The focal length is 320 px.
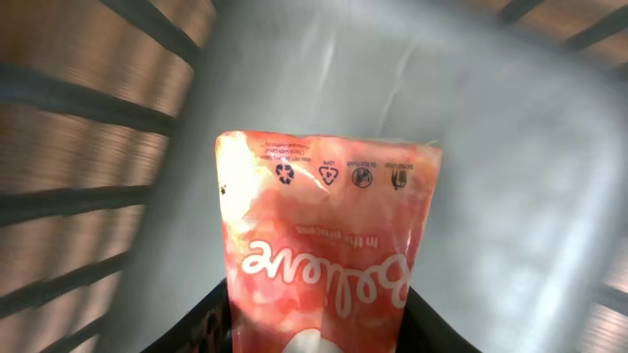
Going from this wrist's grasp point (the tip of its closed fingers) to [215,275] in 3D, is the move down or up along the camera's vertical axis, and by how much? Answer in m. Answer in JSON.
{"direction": "down", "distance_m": 0.019}

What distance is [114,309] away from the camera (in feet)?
0.546

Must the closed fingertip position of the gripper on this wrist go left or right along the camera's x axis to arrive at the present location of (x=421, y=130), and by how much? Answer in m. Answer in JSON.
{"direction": "right", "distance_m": 0.056}

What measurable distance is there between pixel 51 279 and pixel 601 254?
250 mm

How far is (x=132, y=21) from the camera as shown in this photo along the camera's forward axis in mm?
115

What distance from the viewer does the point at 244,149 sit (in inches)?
2.67

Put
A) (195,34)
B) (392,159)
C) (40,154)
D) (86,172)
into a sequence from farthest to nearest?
(195,34), (86,172), (40,154), (392,159)

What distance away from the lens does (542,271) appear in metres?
0.168

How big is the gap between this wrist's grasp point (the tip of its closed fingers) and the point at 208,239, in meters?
0.095

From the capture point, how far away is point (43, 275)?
0.118 meters

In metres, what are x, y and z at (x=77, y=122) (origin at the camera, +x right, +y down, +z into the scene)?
(-0.081, -0.019, 0.107)

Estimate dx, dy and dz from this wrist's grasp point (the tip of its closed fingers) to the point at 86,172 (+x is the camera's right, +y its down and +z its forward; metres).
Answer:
(-0.086, -0.036, 0.025)

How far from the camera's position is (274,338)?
0.231ft

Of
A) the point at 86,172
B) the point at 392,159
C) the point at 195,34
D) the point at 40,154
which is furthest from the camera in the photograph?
the point at 195,34

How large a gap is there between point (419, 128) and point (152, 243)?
0.154 metres

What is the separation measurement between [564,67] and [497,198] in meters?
0.072

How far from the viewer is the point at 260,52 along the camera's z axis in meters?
0.165

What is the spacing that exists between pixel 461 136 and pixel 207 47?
0.138 m

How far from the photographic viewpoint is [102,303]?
0.160 m

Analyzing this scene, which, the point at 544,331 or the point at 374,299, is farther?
the point at 544,331

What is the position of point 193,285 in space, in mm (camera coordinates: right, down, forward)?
(-66, 59, 173)

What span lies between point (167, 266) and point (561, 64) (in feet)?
0.746

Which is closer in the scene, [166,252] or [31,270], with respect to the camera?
[31,270]

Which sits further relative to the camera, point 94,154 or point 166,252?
point 166,252

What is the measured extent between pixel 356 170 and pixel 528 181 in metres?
0.144

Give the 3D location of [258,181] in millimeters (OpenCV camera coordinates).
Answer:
(-12, 1, 68)

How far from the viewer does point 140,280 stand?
0.170m
